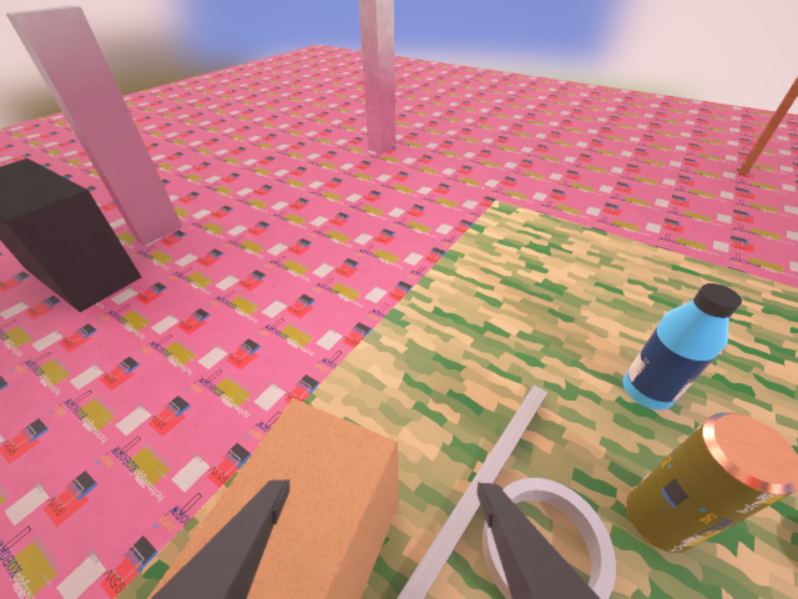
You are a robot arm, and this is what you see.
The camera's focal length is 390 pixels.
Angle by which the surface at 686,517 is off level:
90 degrees
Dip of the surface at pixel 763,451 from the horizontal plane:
0 degrees
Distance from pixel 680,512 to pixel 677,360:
14 cm
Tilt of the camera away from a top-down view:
46 degrees
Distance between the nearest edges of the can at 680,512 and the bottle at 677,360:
9 cm
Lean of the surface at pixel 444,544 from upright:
89 degrees
